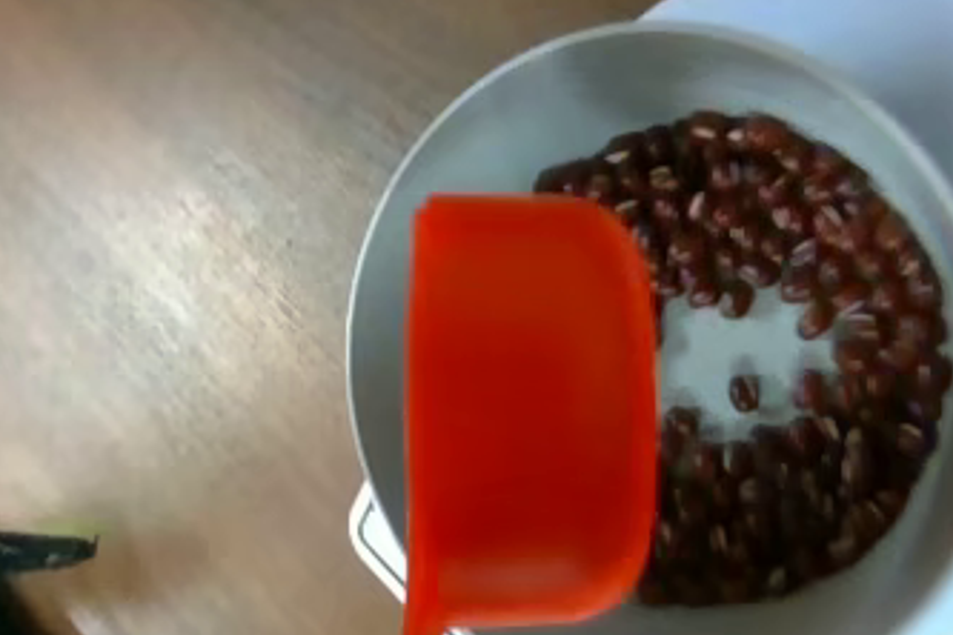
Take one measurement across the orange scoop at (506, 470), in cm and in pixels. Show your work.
Actual size: about 2.5 cm
Endpoints: (410, 468), (653, 474)
Apparent size = sqrt((653 - 410)^2 + (474 - 468)^2) = 243 px
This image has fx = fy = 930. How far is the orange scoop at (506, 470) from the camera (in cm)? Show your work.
Depth = focal length * actual size / apparent size = 930 * 2.5 / 243 = 9.6 cm
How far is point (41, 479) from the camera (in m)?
0.439
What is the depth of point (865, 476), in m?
0.171
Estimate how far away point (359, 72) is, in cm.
28.7
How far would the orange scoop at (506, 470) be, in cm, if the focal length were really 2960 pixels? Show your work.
Depth = focal length * actual size / apparent size = 2960 * 2.5 / 243 = 30.5 cm
